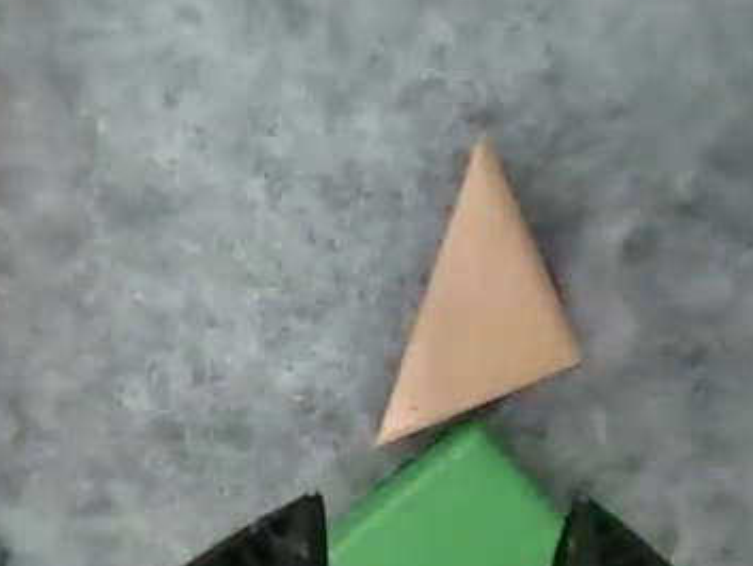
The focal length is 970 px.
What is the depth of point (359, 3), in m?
0.135
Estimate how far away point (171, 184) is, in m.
0.143
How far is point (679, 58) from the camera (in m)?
0.137
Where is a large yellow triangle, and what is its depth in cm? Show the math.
Position in the image: (491, 332)
Edges: (427, 290), (575, 339)
Span in pixels = sqrt((575 - 427)^2 + (339 - 290)^2) = 156 px
Real span: about 2.3 cm
Distance from the camera = focal length * real span / span in pixels = 970 * 2.3 / 156 = 14.3 cm
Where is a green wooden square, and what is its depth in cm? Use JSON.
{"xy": [442, 558], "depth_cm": 15.1}
